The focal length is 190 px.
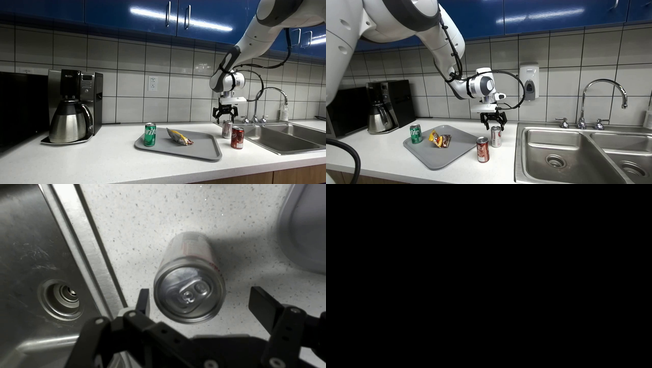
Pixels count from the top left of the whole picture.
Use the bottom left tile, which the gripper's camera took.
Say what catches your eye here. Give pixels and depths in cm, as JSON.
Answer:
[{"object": "sink basin", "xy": [22, 273], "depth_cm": 43.7}, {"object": "silver-grey drink can", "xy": [189, 280], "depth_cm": 13.6}, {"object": "speckled countertop", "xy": [132, 230], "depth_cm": 23.1}, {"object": "grey tray", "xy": [286, 238], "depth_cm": 19.9}, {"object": "round drain", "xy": [61, 300], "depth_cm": 49.5}]

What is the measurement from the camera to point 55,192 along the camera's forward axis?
22.2 cm

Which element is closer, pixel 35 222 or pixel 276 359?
pixel 276 359

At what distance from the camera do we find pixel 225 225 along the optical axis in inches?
8.54

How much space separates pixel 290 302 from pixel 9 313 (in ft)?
2.071

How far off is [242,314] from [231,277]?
6.2 centimetres

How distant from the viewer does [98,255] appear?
0.811 ft

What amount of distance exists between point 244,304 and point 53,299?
460mm

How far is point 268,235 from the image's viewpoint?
0.217 meters

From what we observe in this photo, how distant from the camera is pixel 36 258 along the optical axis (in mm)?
415

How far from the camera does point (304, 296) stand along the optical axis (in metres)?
0.242

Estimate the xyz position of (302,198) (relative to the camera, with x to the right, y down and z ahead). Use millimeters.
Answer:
(144, -79, 195)

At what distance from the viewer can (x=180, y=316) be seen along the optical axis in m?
0.147

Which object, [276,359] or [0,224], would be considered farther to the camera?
[0,224]

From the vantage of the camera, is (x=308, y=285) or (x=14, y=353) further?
(x=14, y=353)

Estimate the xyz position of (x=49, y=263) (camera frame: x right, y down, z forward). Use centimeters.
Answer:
(-25.8, -2.2, 41.7)

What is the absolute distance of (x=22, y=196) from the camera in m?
0.360

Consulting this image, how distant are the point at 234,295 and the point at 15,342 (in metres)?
0.591
